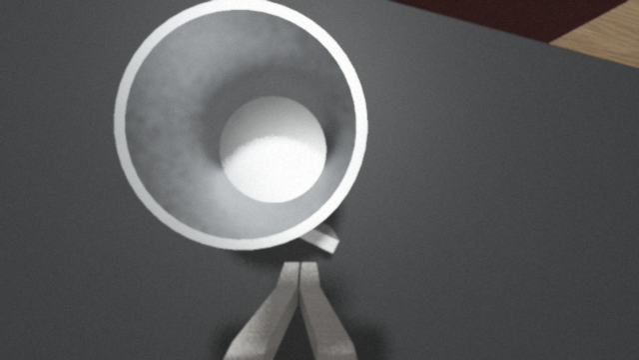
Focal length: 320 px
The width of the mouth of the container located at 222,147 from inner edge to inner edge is 3.4 inches.
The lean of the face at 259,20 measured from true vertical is 1 deg.
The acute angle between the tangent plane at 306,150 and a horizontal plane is 0 deg.
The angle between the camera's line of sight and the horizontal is 87 deg.
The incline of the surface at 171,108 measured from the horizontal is 88 deg.
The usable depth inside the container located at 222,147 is 4.6 inches.
